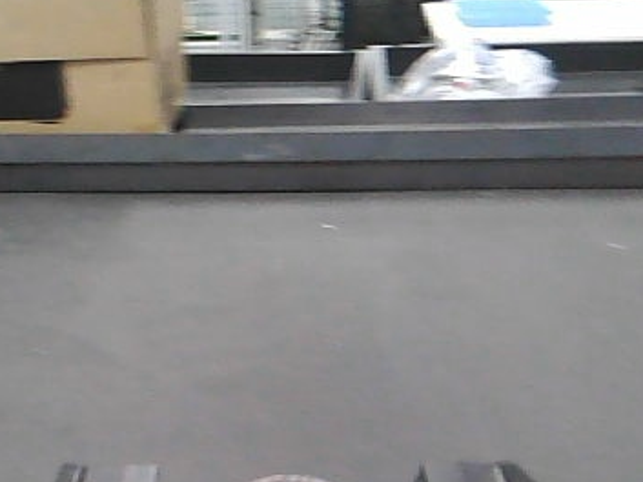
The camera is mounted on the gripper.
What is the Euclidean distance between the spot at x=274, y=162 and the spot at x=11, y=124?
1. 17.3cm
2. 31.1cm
2. 31.1cm
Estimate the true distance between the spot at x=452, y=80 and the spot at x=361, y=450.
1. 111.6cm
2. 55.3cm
1. 111.6cm
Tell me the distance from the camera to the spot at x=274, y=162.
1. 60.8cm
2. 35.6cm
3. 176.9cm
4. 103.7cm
4. 103.7cm
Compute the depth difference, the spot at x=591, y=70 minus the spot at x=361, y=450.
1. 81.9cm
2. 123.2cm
2. 123.2cm
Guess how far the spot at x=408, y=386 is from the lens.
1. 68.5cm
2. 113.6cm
1. 68.5cm
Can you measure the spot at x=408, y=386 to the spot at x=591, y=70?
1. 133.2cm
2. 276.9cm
1. 133.2cm
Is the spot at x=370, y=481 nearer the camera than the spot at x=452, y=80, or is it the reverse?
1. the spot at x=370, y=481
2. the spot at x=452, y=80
1. the spot at x=370, y=481
